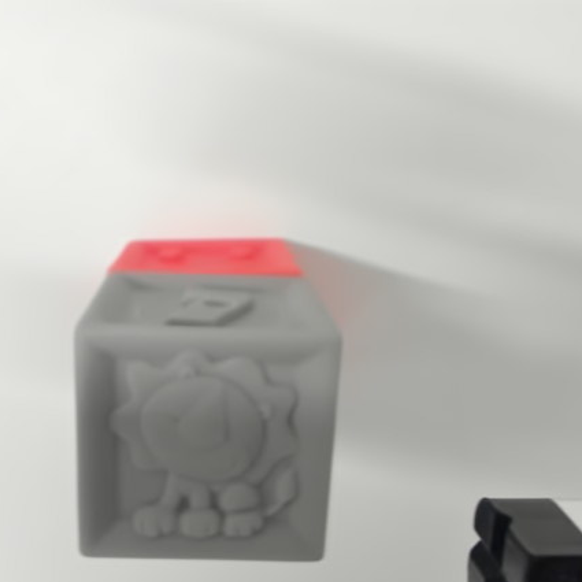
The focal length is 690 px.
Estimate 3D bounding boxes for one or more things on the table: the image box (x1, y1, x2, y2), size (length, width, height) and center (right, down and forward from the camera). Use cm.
1. gray toy block: [75, 271, 341, 560]; [5.4, 5.3, 10.8]; [-2.4, 2.1, 19.5] cm

